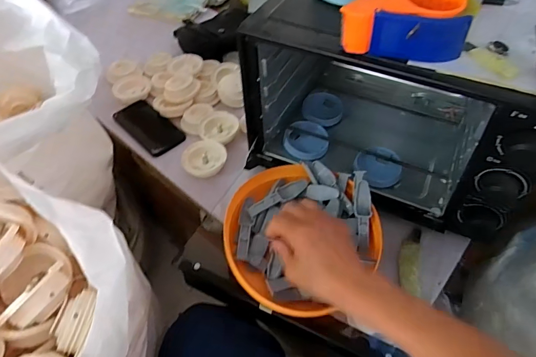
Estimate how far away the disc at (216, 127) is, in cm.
77.7
